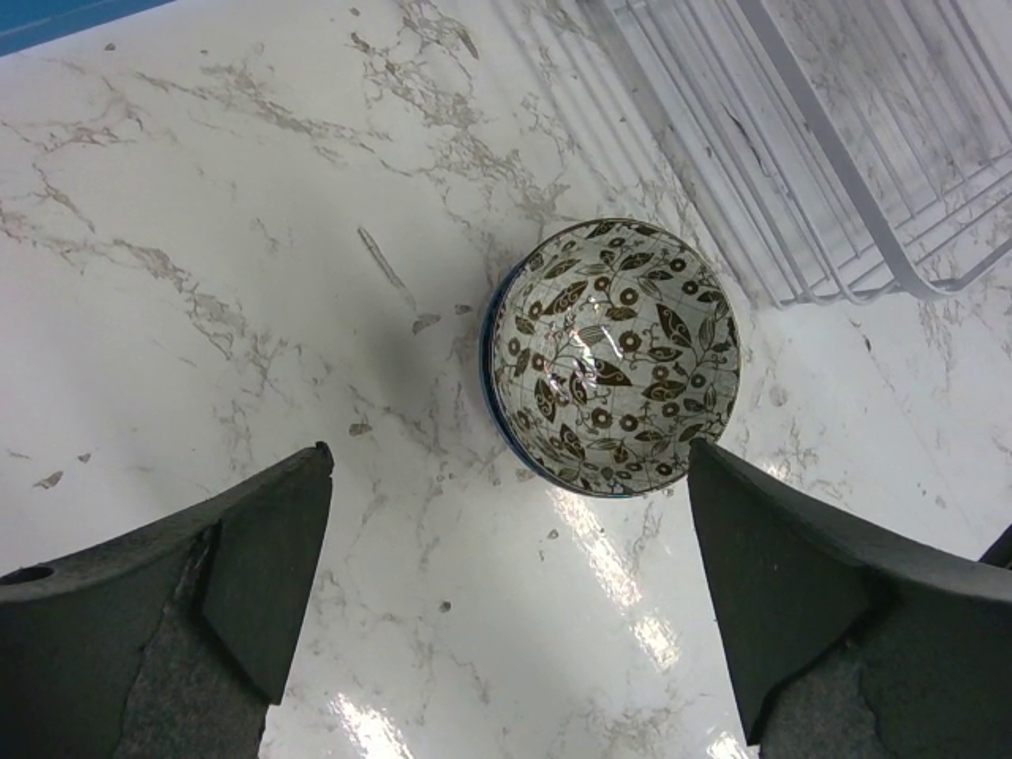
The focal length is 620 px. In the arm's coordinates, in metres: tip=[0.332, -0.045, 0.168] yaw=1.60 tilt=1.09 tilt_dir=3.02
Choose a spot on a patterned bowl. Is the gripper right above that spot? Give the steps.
Patterned bowl: at (609, 336)
Spot straight below the gripper: (427, 479)
Offset right in the image: about 0.084 m
Offset up in the image: about 0.070 m
Image right, in the arm's axes = (cos(yaw), sin(yaw)) = (cos(1.60), sin(1.60)) = (-0.029, 1.000)
Image up, in the arm's axes = (-sin(yaw), cos(yaw)) = (-1.000, -0.029)
Move = offset right * image right + offset up * image up = 0.084 * (-0.029, 1.000) + 0.070 * (-1.000, -0.029) = (-0.072, 0.082) m
Target = tip + move = (0.332, -0.045) + (-0.072, 0.082) = (0.260, 0.037) m
Length of the move = sqrt((-0.072)^2 + 0.082^2) = 0.109 m
Lined up (within 0.02 m)? 0.109 >= 0.02, so no
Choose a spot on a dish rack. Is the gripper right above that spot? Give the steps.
Dish rack: at (834, 133)
Spot straight below the gripper: (427, 479)
Offset right in the image: about 0.153 m
Offset up in the image: about 0.140 m
Image right, in the arm's axes = (cos(yaw), sin(yaw)) = (cos(1.60), sin(1.60)) = (-0.029, 1.000)
Image up, in the arm's axes = (-sin(yaw), cos(yaw)) = (-1.000, -0.029)
Move = offset right * image right + offset up * image up = 0.153 * (-0.029, 1.000) + 0.140 * (-1.000, -0.029) = (-0.144, 0.149) m
Target = tip + move = (0.332, -0.045) + (-0.144, 0.149) = (0.188, 0.104) m
Length of the move = sqrt((-0.144)^2 + 0.149^2) = 0.207 m
Lined up (within 0.02 m)? 0.207 >= 0.02, so no
